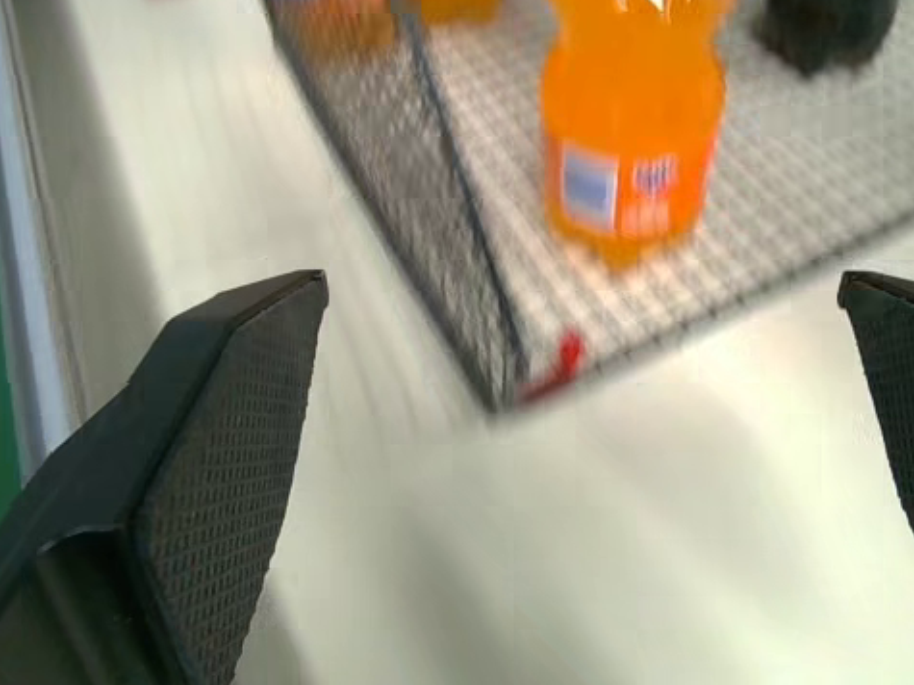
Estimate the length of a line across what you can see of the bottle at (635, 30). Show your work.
Actual size ≈ 5.0 cm
Edge pixels: (556, 21), (717, 40)
Apparent size = √((717 - 556)² + (40 - 21)²) = 162 px
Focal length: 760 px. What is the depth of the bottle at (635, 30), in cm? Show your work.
Distance = focal length × actual size / apparent size = 760 × 5.0 / 162 = 23.5 cm
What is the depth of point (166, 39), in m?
0.411
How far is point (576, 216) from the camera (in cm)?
28.7
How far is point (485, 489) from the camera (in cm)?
24.2
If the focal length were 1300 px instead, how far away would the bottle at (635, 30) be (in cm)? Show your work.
Distance = focal length × actual size / apparent size = 1300 × 5.0 / 162 = 40.1 cm
